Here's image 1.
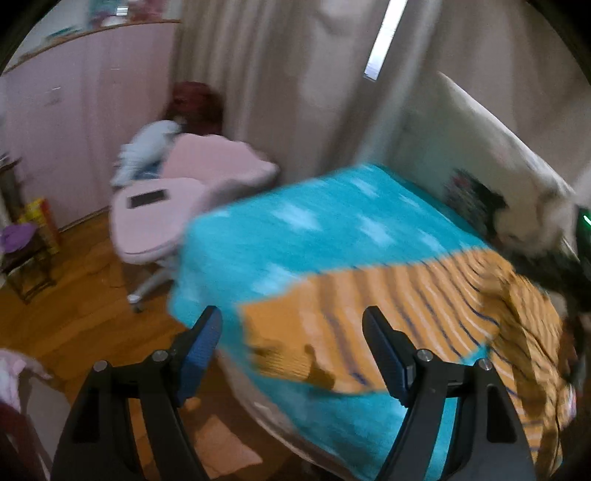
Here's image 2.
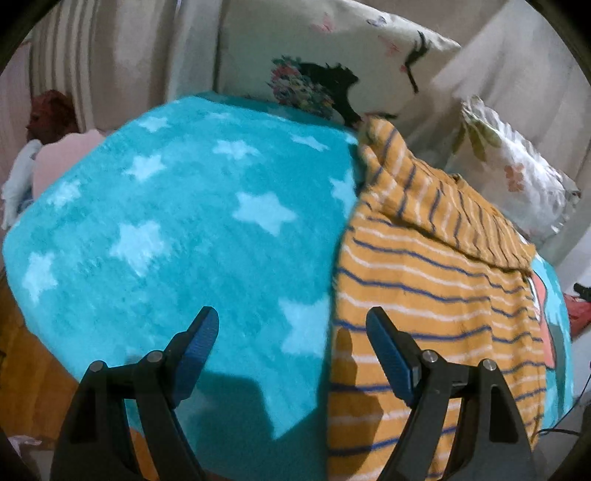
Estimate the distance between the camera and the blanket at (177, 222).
17.5 centimeters
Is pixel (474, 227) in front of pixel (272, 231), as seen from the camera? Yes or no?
no
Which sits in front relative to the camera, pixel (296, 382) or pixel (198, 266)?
pixel (296, 382)
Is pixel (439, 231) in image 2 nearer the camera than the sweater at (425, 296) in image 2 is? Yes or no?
no
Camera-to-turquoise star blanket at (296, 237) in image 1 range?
25.1 centimeters
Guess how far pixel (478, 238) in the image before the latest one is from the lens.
39.0 centimeters
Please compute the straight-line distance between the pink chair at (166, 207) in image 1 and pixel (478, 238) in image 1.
91.1 centimeters
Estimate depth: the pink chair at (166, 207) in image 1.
68.0 centimeters
